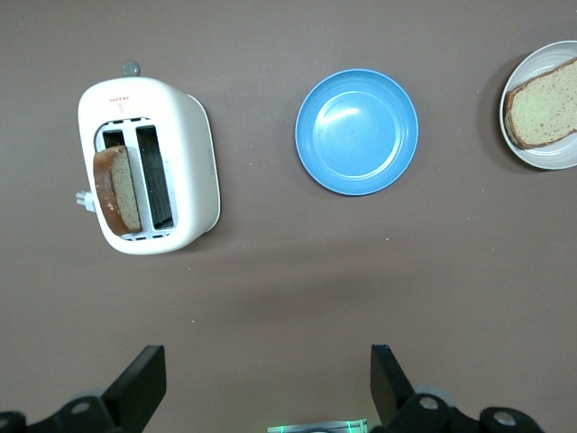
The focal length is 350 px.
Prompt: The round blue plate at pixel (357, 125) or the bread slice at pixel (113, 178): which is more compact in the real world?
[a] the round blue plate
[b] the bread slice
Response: b

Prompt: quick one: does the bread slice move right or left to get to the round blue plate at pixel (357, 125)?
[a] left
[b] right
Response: b

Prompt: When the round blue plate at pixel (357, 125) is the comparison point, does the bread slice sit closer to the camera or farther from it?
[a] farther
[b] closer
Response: b

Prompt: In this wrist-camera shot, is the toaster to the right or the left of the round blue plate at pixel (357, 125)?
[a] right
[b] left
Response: b

